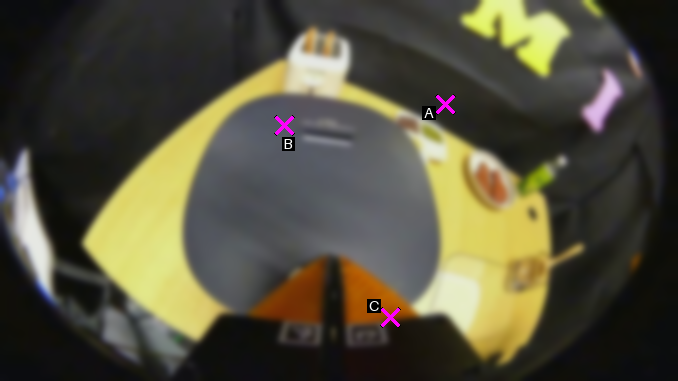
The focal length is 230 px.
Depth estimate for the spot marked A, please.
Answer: Estimated at 63.9 cm.
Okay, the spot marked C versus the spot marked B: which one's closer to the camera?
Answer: The spot marked C.
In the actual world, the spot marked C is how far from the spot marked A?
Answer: About 75.9 cm apart.
